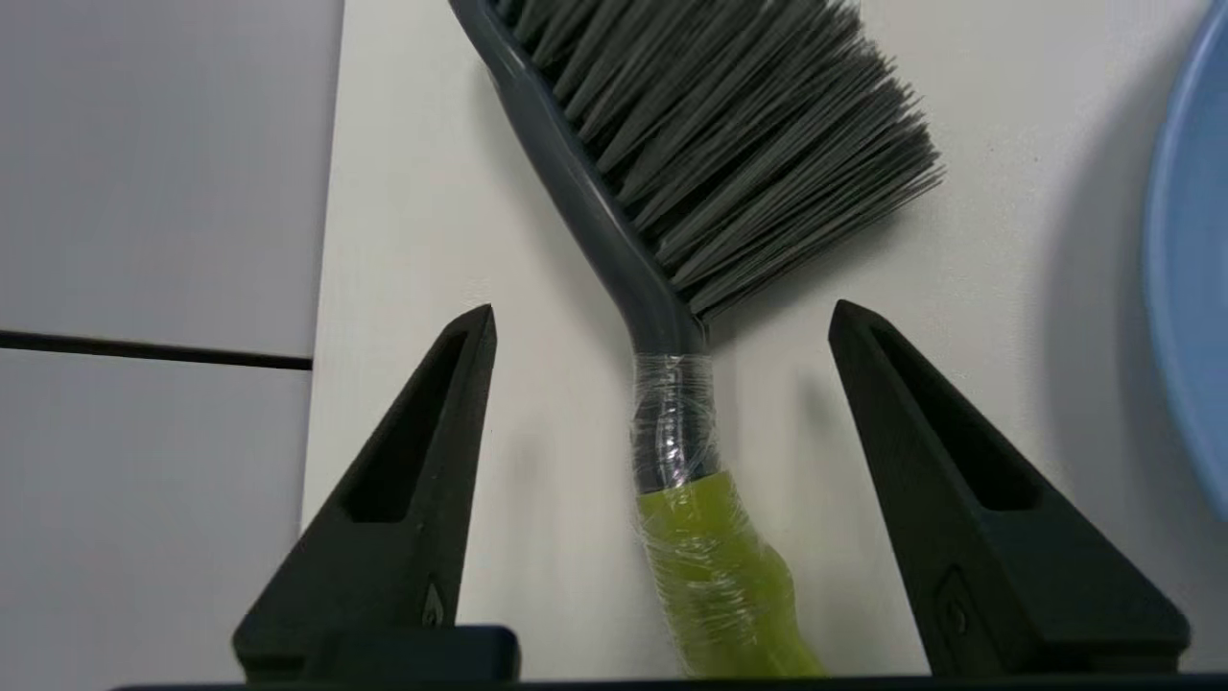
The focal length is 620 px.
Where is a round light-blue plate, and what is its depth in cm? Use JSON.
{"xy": [1187, 195], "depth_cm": 11.6}
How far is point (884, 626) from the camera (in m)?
0.15
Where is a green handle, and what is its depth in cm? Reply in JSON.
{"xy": [718, 569], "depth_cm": 13.0}
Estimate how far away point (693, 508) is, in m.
0.13
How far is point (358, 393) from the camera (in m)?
0.24
